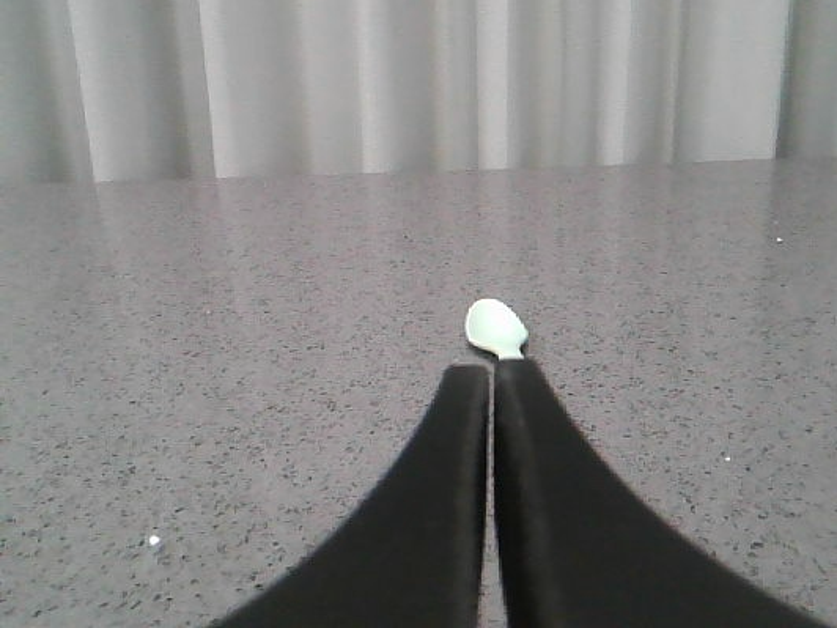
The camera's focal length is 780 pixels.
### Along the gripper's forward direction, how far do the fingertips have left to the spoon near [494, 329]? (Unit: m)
0.263 metres or so.

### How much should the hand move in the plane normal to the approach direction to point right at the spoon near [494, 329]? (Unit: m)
Move 0.008 metres right and 0.137 metres down.

